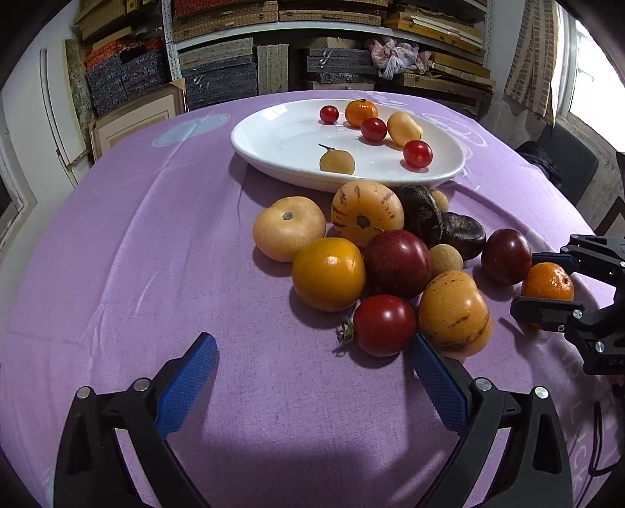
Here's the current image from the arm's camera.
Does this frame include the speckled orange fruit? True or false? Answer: true
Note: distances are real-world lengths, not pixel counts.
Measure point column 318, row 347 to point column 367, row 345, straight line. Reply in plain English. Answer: The straight-line distance between point column 318, row 347 and point column 367, row 345 is 3.0 centimetres.
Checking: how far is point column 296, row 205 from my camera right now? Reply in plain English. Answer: Seen from the camera, point column 296, row 205 lies at a depth of 14.6 centimetres.
